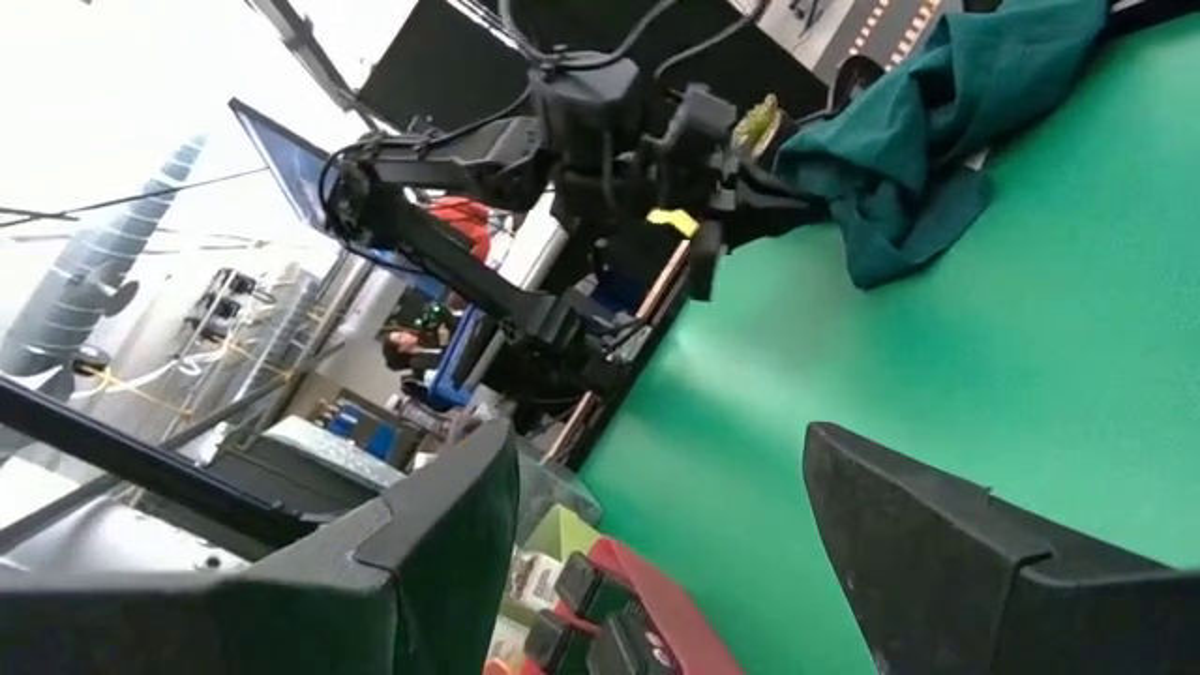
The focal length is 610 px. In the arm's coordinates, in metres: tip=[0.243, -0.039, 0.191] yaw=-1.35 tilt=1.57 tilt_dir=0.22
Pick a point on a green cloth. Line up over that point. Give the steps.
Green cloth: at (994, 72)
Spot straight below the gripper: below the image
Offset right in the image ≈ 0.194 m
Offset up in the image ≈ 0.305 m
Image right, in the arm's axes = (cos(yaw), sin(yaw)) = (cos(-1.35), sin(-1.35)) = (0.219, -0.976)
Image up, in the arm's axes = (-sin(yaw), cos(yaw)) = (0.976, 0.219)
Move = offset right · image right + offset up · image up = 0.194 · (0.219, -0.976) + 0.305 · (0.976, 0.219) = (0.340, -0.123) m
New position = tip + move = (0.243, -0.039) + (0.340, -0.123) = (0.583, -0.162) m
Length of the move = √(0.340² + (-0.123)²) = 0.362 m
Lined up before moving (within 0.02 m)? 0.362 ≥ 0.02, so no
